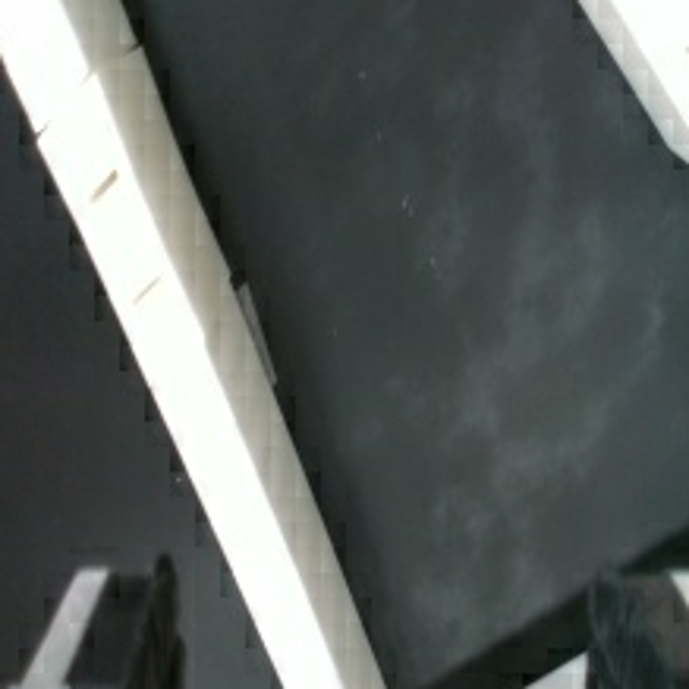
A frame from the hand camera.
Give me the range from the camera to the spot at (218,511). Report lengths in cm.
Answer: 16.2 centimetres
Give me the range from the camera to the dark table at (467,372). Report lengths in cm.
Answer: 17.9 centimetres
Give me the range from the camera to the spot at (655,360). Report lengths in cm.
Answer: 17.3 centimetres
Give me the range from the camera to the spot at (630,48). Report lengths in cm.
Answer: 13.0 centimetres
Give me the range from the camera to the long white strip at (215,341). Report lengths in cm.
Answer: 15.4 centimetres
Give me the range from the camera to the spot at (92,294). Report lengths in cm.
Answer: 17.8 centimetres
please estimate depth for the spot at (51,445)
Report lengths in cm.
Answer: 19.5 centimetres
